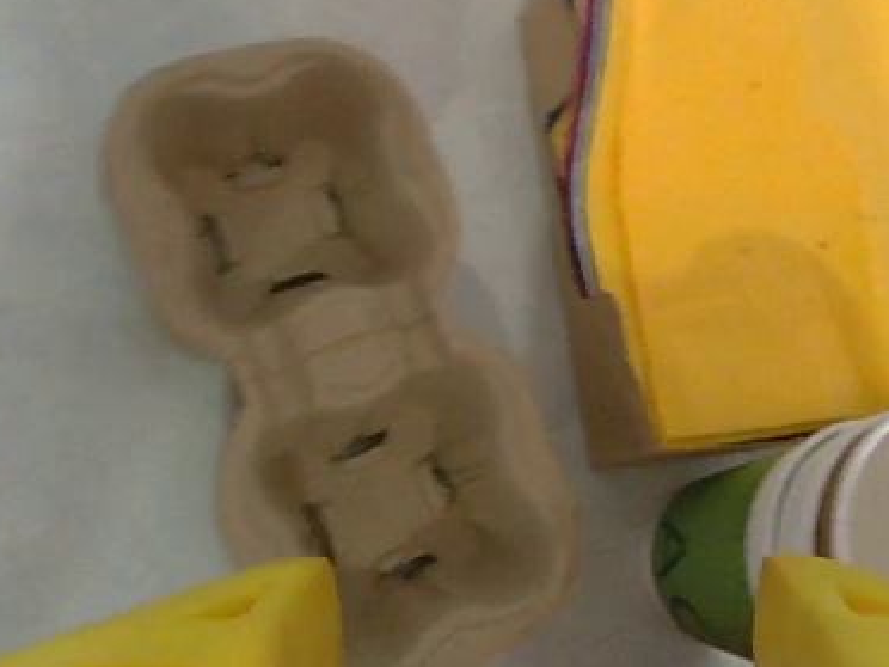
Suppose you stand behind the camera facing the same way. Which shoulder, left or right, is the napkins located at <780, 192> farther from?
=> left
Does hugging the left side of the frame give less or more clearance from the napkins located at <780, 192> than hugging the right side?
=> more
